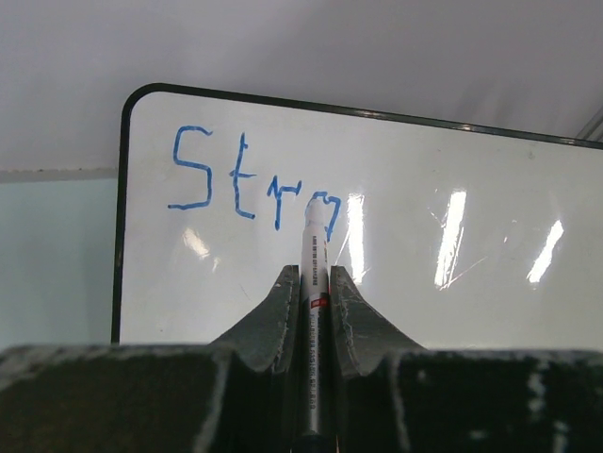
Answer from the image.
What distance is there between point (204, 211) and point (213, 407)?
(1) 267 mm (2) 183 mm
(1) 267 mm
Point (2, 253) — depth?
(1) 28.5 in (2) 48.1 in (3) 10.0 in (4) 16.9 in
(4) 16.9 in
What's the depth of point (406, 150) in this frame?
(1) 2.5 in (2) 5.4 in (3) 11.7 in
(3) 11.7 in
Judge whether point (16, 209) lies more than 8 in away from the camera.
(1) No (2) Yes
(2) Yes
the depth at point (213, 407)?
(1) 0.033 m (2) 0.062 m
(1) 0.033 m
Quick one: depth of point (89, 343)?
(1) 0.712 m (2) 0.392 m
(2) 0.392 m
